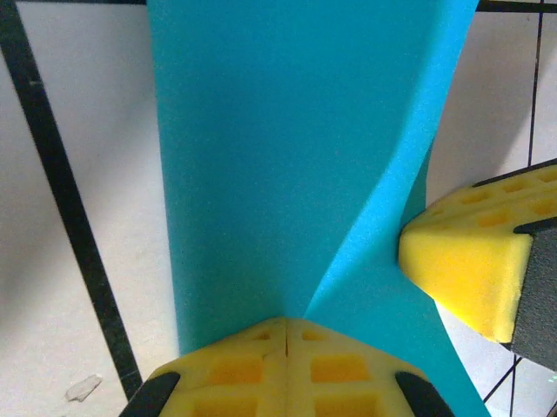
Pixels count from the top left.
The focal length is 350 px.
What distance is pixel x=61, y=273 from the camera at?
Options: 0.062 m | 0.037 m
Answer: 0.062 m
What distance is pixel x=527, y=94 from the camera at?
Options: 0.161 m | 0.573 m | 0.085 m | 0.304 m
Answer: 0.161 m
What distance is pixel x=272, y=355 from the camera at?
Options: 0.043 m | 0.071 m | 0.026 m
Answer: 0.071 m
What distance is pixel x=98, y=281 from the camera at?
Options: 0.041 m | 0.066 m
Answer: 0.066 m
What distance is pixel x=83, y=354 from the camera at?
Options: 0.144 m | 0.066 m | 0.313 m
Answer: 0.066 m
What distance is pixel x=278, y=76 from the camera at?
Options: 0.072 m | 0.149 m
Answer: 0.072 m
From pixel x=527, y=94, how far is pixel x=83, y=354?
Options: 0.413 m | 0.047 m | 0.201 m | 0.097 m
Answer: 0.201 m
